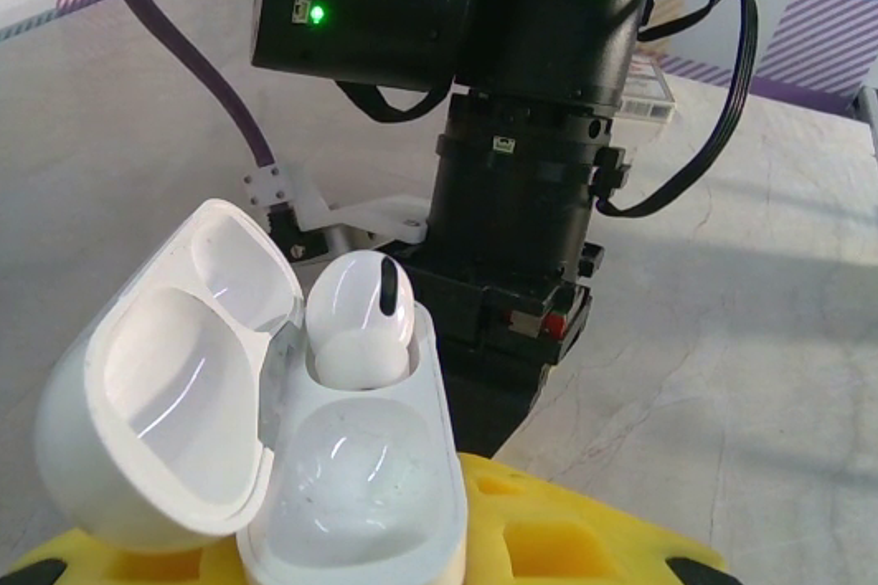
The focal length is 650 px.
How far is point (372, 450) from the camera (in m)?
0.066
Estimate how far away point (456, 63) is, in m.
0.193
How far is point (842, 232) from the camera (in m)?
0.426
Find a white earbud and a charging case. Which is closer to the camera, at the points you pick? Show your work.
White earbud: at (362, 303), depth ≈ 8.3 cm
Charging case: at (190, 432), depth ≈ 5.9 cm
Depths: 5.9 < 8.3
Closer to the camera: charging case
